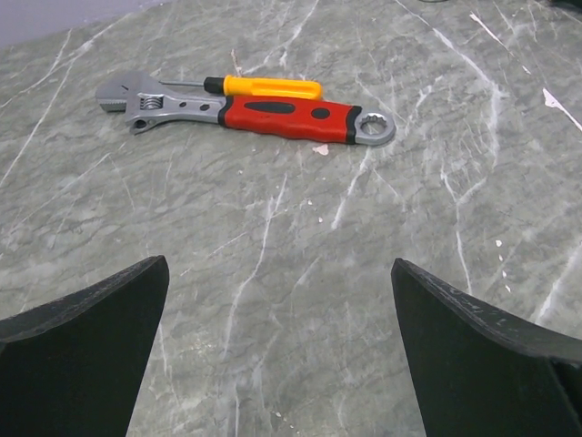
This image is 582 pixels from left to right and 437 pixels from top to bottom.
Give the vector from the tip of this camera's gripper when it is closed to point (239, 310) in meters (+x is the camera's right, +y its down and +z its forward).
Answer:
(-0.026, 0.037, 0.087)

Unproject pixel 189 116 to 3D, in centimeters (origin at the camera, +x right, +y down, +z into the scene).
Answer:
(-8.2, -8.3, 32.0)

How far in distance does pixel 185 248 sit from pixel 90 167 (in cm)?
12.1

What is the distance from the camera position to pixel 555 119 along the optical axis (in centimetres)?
28.3

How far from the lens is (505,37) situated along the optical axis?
0.337m

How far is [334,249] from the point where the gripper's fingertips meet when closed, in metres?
0.106

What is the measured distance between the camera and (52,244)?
0.281 m

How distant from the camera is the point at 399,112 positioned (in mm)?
306

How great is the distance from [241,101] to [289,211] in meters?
0.105

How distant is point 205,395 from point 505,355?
0.181 meters

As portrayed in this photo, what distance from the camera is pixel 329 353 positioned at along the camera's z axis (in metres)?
0.216

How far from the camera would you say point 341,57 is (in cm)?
35.0

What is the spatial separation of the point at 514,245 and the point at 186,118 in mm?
257

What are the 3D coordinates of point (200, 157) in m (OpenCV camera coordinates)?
(-0.070, -0.047, 0.307)

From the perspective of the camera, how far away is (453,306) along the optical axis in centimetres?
9.6

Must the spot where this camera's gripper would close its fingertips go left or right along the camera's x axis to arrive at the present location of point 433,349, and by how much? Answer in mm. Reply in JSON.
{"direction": "right", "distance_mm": 44}

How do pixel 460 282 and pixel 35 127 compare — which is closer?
pixel 460 282

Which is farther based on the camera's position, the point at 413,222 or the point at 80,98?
the point at 80,98

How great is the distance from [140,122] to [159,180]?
68mm

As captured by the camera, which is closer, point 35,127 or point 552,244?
point 552,244

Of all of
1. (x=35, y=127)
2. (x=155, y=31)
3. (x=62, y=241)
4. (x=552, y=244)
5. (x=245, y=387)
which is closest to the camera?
(x=245, y=387)

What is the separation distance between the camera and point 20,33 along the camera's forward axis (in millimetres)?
426

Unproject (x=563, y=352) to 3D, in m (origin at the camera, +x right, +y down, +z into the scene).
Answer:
(0.046, 0.023, 0.065)

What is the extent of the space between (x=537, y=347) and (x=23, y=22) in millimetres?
535

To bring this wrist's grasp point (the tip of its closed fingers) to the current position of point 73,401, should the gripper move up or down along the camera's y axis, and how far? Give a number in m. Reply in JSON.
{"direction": "down", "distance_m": 0.023}

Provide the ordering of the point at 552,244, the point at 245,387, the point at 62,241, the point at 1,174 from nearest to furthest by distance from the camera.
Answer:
the point at 245,387
the point at 552,244
the point at 62,241
the point at 1,174

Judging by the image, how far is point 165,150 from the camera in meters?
0.315
